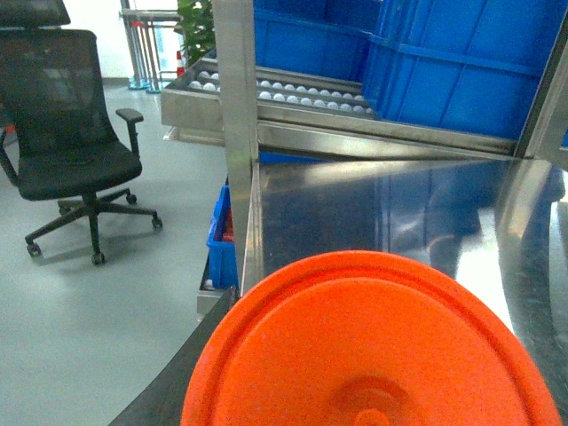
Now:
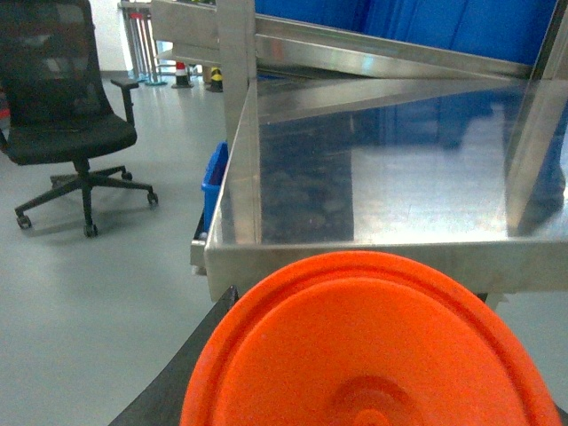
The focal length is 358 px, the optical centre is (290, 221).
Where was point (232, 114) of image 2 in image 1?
[235, 191]
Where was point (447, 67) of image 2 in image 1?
[436, 145]
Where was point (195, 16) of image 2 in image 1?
[202, 105]
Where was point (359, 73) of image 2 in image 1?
[355, 154]
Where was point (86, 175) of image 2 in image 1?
[93, 202]
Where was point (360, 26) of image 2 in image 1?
[358, 75]
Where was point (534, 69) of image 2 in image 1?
[518, 144]
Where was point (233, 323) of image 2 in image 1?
on the gripper
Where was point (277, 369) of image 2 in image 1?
moved
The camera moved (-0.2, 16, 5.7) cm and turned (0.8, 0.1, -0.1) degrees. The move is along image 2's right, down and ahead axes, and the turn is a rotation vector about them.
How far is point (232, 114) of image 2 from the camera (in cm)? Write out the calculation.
Match in image 1: (235, 191)
Lens distortion: small
With the camera's turn undone = (235, 191) rotated by (-0.8, -0.1, 0.1) degrees = (234, 196)
Parallax in y = 196 - 114 = 82 px
Pixels from centre = 196 - 221 = -25 px
Depth = (focal length · move down - pixels from centre · move ahead) / parallax = (358 · 16 - (-25) · 5.7) / 82 = (5728 - (-142.5)) / 82 = 5870.5 / 82 = 71.6 cm
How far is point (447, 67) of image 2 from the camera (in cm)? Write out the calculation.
Match in image 1: (436, 145)
Lens distortion: small
With the camera's turn undone = (436, 145) rotated by (-0.8, -0.1, 0.1) degrees = (435, 151)
Parallax in y = 151 - 67 = 84 px
Pixels from centre = 151 - 221 = -70 px
Depth = (focal length · move down - pixels from centre · move ahead) / parallax = (358 · 16 - (-70) · 5.7) / 84 = (5728 - (-399)) / 84 = 6127 / 84 = 72.9 cm
